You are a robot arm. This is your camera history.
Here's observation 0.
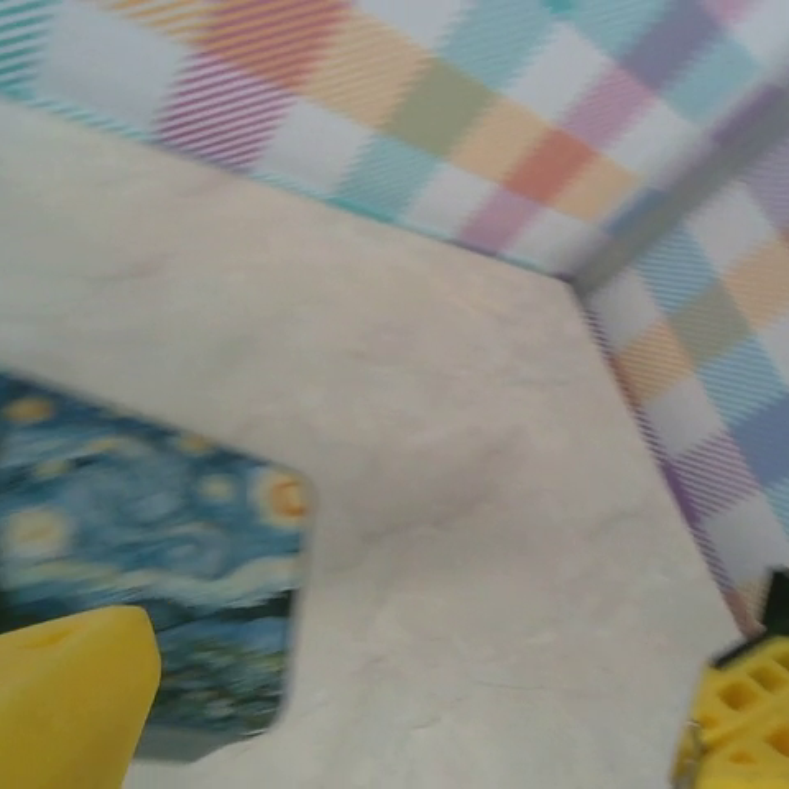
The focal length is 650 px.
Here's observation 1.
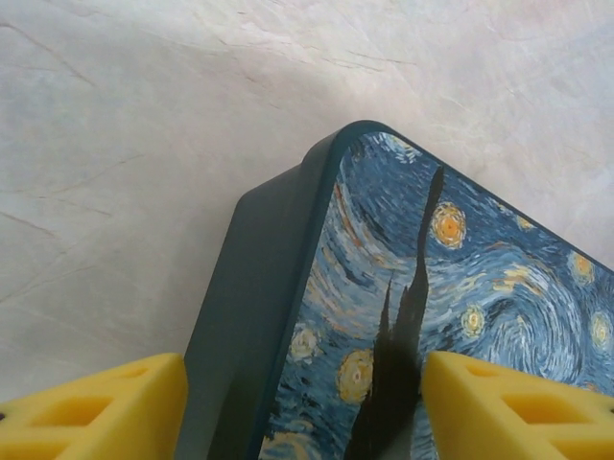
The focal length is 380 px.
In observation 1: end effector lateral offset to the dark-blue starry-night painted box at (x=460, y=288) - Right 4.3 centimetres.
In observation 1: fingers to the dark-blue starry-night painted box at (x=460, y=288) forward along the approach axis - 1.7 centimetres.
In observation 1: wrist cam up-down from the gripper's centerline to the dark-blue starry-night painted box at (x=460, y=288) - Up 1.3 centimetres.
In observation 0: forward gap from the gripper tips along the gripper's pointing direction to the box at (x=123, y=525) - 15.1 centimetres.
